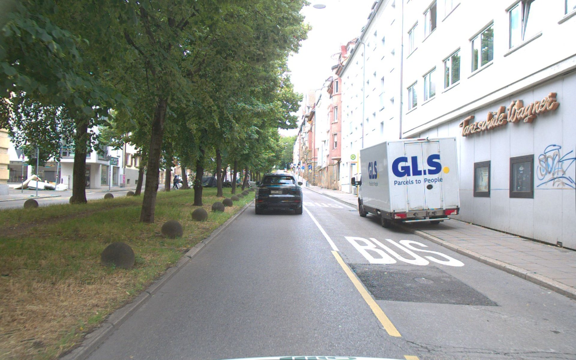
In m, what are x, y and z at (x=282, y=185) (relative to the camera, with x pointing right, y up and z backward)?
(-0.42, -0.31, -19.07)

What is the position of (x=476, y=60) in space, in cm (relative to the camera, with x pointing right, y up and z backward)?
(649, 393, -1711)

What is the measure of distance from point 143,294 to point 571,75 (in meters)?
10.3

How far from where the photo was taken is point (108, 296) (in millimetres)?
5666

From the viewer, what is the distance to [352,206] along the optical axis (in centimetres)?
2838

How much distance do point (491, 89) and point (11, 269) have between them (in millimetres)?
13789

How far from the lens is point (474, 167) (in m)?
16.6

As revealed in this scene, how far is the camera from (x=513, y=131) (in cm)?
1380

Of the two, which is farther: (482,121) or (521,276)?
(482,121)

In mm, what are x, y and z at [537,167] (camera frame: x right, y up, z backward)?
(6301, 245, -12483)

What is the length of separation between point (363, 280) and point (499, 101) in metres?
9.61

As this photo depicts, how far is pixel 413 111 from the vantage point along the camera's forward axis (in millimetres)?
23948

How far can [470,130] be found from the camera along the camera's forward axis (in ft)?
54.4

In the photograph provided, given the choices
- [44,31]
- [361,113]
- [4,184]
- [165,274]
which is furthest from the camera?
[361,113]

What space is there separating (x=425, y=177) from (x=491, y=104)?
122 inches

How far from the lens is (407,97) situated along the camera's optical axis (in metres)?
25.2

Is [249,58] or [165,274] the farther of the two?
[249,58]

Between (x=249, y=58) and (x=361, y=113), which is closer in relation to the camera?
(x=249, y=58)

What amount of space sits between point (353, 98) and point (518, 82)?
33472mm

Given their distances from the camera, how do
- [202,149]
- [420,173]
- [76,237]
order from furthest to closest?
1. [202,149]
2. [420,173]
3. [76,237]

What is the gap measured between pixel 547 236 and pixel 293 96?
24.3 meters

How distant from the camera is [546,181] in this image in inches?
475

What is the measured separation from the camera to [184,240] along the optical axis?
10438mm
